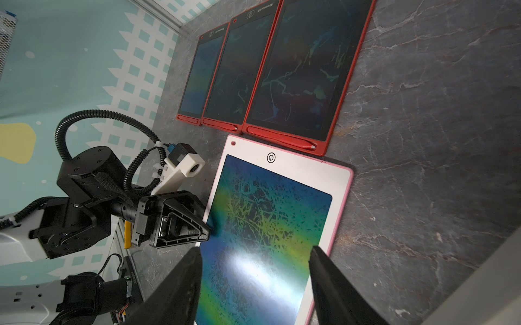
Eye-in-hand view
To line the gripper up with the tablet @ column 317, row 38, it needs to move 7.6cm right.
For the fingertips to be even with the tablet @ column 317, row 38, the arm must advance 20.9cm.
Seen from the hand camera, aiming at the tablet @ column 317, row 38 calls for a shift up.
